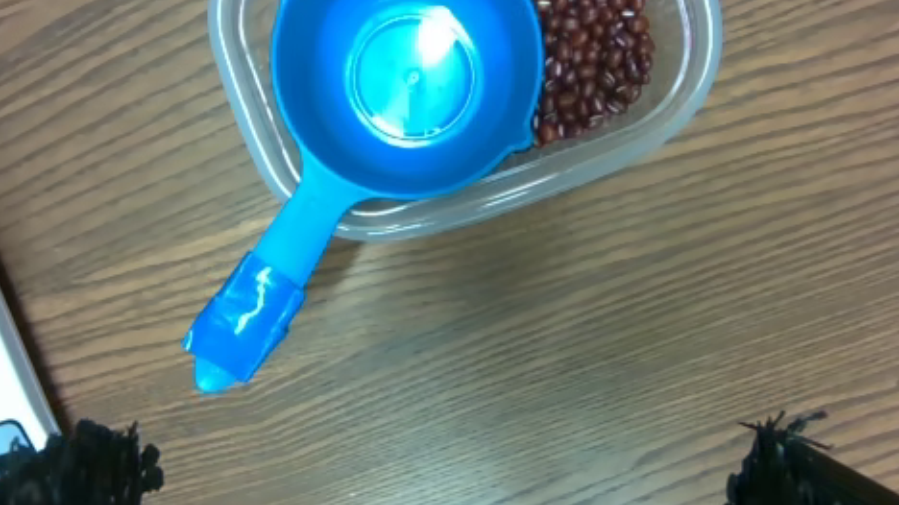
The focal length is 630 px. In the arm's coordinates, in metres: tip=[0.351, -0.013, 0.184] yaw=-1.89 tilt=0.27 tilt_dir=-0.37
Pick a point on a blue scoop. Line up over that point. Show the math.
Blue scoop: at (408, 41)
Spot straight below the gripper: (440, 249)
Gap right in the image ~ -0.012 m
Gap up in the image ~ 0.084 m
Image right, in the arm's axes = (cos(yaw), sin(yaw)) = (cos(-1.89), sin(-1.89)) = (-0.314, -0.949)
Image up, in the arm's axes = (-sin(yaw), cos(yaw)) = (0.949, -0.314)
Move = gap right * image right + gap up * image up = -0.012 * (-0.314, -0.949) + 0.084 * (0.949, -0.314) = (0.083, -0.015) m
Target = tip + move = (0.351, -0.013) + (0.083, -0.015) = (0.434, -0.028) m
Distance to move = sqrt(0.083**2 + (-0.015)**2) = 0.084 m
Lined up already (within 0.02 m)? 0.084 >= 0.02, so no
